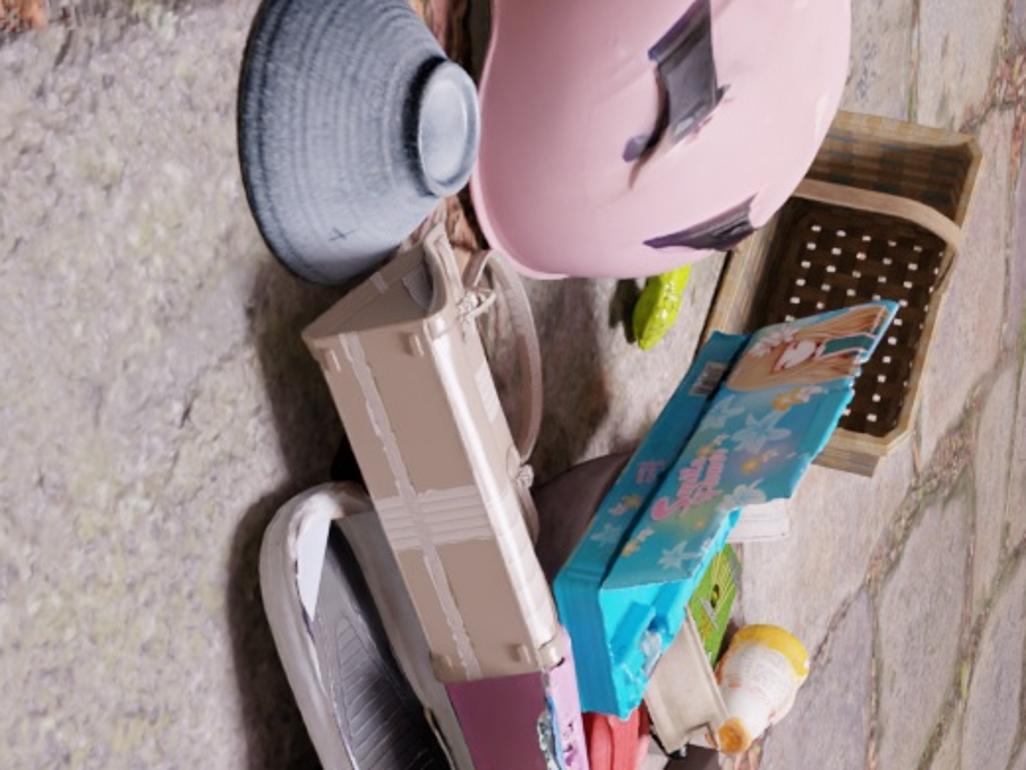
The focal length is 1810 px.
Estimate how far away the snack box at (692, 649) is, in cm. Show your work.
Edge pixels: (723, 548), (701, 742)
True span: about 13.2 cm
Span in the image = sqrt((723 - 701)^2 + (742 - 548)^2) = 195 px
Depth = focal length * true span / span in the image = 1810 * 13.2 / 195 = 122.5 cm
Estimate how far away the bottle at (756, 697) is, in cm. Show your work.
Edge pixels: (781, 627), (722, 753)
True span: about 10.2 cm
Span in the image = sqrt((781 - 722)^2 + (753 - 627)^2) = 139 px
Depth = focal length * true span / span in the image = 1810 * 10.2 / 139 = 132.8 cm
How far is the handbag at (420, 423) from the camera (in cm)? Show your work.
Edge pixels: (391, 260), (554, 665)
True span: about 20.3 cm
Span in the image = sqrt((554 - 391)^2 + (665 - 260)^2) = 437 px
Depth = focal length * true span / span in the image = 1810 * 20.3 / 437 = 84.1 cm
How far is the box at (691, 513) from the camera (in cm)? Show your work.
Edge pixels: (863, 304), (585, 712)
True span: about 25.4 cm
Span in the image = sqrt((863 - 585)^2 + (712 - 304)^2) = 494 px
Depth = focal length * true span / span in the image = 1810 * 25.4 / 494 = 93.1 cm
